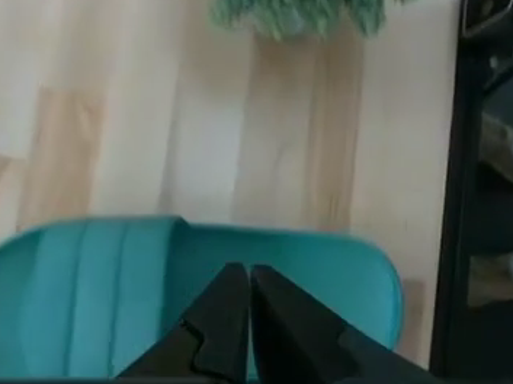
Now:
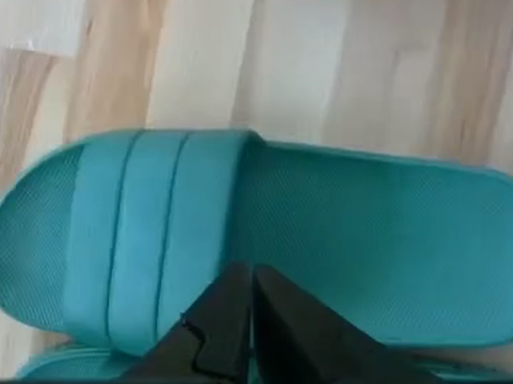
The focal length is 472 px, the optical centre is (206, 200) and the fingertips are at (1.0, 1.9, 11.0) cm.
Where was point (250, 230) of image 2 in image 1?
[180, 293]
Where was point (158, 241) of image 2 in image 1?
[110, 306]
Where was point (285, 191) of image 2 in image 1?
[206, 261]
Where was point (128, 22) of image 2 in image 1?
[72, 133]
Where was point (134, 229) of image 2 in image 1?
[88, 297]
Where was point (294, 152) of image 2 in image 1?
[212, 230]
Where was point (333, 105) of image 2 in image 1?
[236, 193]
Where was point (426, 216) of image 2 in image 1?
[309, 273]
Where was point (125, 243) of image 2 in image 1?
[81, 309]
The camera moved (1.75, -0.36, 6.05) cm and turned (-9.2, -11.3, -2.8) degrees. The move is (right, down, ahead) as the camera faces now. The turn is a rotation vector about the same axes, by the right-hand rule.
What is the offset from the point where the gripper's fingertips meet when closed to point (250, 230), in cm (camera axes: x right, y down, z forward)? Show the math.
In image 1: (180, 293)
Lens distortion: small
Corrected for the turn = (180, 293) rotated by (9.2, 11.3, 2.8) degrees = (271, 217)
Parallax in x = 271 − 250 = 21 px
Pixels from centre = 271 − 206 = 65 px
Depth = (focal length × move right − pixels from centre × move ahead) ÷ parallax = (472 × 1.75 − 65 × 6.05) ÷ 21 = (826 − 393.25) ÷ 21 = 432.75 ÷ 21 = 20.6 cm
Right of the camera = (x − centre x) × depth ÷ focal length = (250 − 206) × 20.6 ÷ 472 = 1.9 cm
Down from the camera = (y − centre y) × depth ÷ focal length = (230 − 200) × 20.6 ÷ 472 = 1.3 cm
From the fingertips = (right, down, depth) − fingertips = (1.9, 1.3, 20.6) − (1.0, 1.9, 11.0) = (0.9, -0.6, 9.6) cm
If I closed now, would that point be between the fingertips? no
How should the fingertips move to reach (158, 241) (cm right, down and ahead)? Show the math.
In image 1: (110, 306)
Lens distortion: small
Corrected for the turn = (110, 306) rotated by (9.2, 11.3, 2.8) degrees = (203, 225)
Parallax in x = 203 − 158 = 45 px
Pixels from centre = 203 − 206 = -3 px
Depth = (focal length × move right − pixels from centre × move ahead) ÷ parallax = (472 × 1.75 − (-3) × 6.05) ÷ 45 = (826 − (-18.15)) ÷ 45 = 844.15 ÷ 45 = 18.8 cm
Right of the camera = (x − centre x) × depth ÷ focal length = (158 − 206) × 18.8 ÷ 472 = -1.9 cm
Down from the camera = (y − centre y) × depth ÷ focal length = (241 − 200) × 18.8 ÷ 472 = 1.6 cm
From the fingertips = (right, down, depth) − fingertips = (-1.9, 1.6, 18.8) − (1.0, 1.9, 11.0) = (-2.9, -0.3, 7.8) cm
If I closed now, would that point be between the fingertips? no
